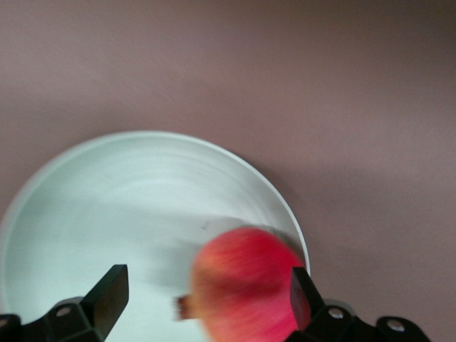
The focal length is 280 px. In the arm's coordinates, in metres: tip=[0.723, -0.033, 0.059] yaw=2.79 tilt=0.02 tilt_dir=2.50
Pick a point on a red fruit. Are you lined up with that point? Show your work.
Red fruit: pixel (241, 271)
Spot straight below the gripper: (211, 269)
Offset right in the picture ≈ 0.017 m
Offset up in the picture ≈ 0.000 m
Picture right, in the arm's axes = (cos(yaw), sin(yaw)) = (cos(2.79), sin(2.79)) = (-0.939, 0.344)
Picture up, in the arm's axes = (-sin(yaw), cos(yaw)) = (-0.344, -0.939)
Move = offset right · picture right + offset up · picture up = 0.017 · (-0.939, 0.344) + 0.000 · (-0.344, -0.939) = (-0.016, 0.006) m
New position = tip + move = (0.723, -0.033) + (-0.016, 0.006) = (0.707, -0.027) m
Length of the move = √((-0.016)² + 0.006²) = 0.017 m
Lined up (within 0.02 m)? 0.017 < 0.02, so yes
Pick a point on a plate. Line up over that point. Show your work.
Plate: pixel (137, 199)
Spot straight below the gripper: (211, 269)
Offset right in the picture ≈ -0.058 m
Offset up in the picture ≈ 0.034 m
Picture right, in the arm's axes = (cos(yaw), sin(yaw)) = (cos(2.79), sin(2.79)) = (-0.939, 0.344)
Picture up, in the arm's axes = (-sin(yaw), cos(yaw)) = (-0.344, -0.939)
Move = offset right · picture right + offset up · picture up = -0.058 · (-0.939, 0.344) + 0.034 · (-0.344, -0.939) = (0.043, -0.052) m
New position = tip + move = (0.723, -0.033) + (0.043, -0.052) = (0.766, -0.085) m
Length of the move = √(0.043² + (-0.052)²) = 0.067 m
Lined up before the move (within 0.02 m)? 0.067 ≥ 0.02, so no
